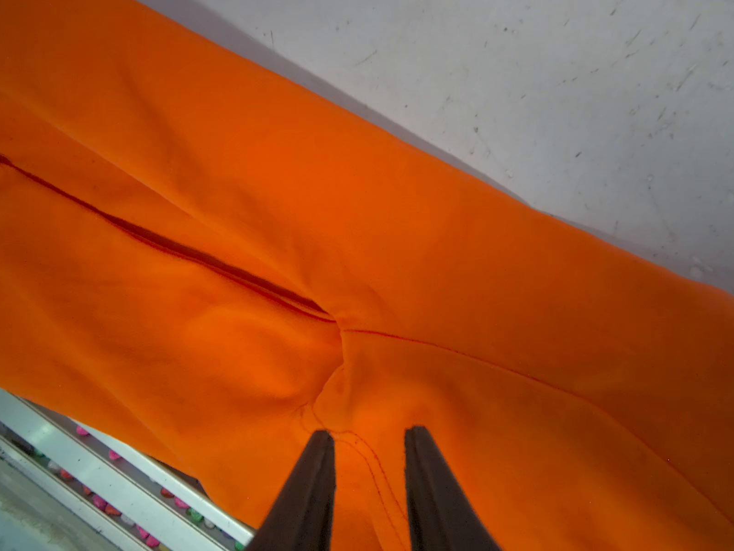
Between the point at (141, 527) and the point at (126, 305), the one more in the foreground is the point at (126, 305).
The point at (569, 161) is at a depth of 155 millimetres.
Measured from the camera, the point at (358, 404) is 148 millimetres away.
